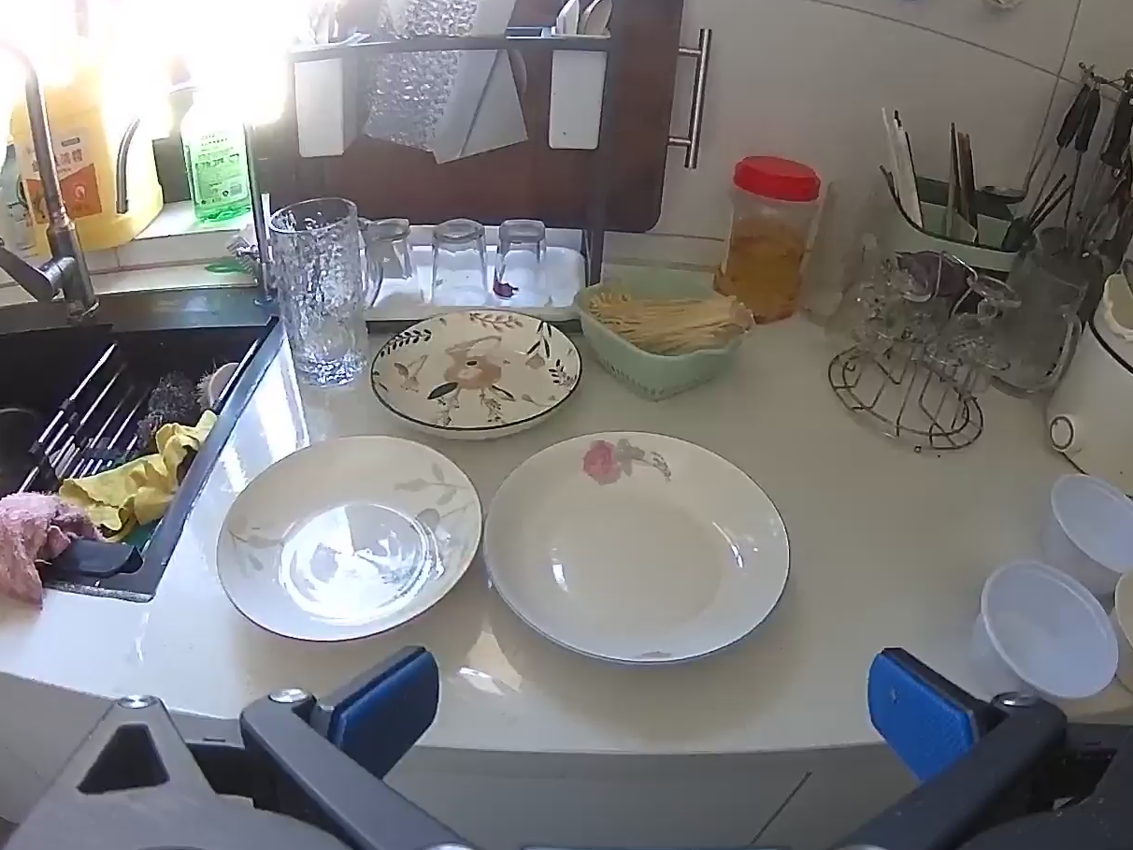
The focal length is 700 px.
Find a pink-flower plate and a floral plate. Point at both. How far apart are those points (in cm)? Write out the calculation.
Pink-flower plate: at (637, 545), depth: about 49.1 cm
Floral plate: at (474, 368), depth: about 61.3 cm
Gap across the image: about 21.2 cm
Depth gap = 61.3 - 49.1 = 12.2 cm
Total distance = sqrt(gap across the image^2 + depth gap^2) = sqrt(21.2^2 + 12.2^2) = 24.5 cm
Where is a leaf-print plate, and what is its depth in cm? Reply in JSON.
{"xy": [347, 535], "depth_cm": 46.4}
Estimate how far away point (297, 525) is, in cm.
46.0
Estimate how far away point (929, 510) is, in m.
0.568
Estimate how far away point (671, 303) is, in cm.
60.8
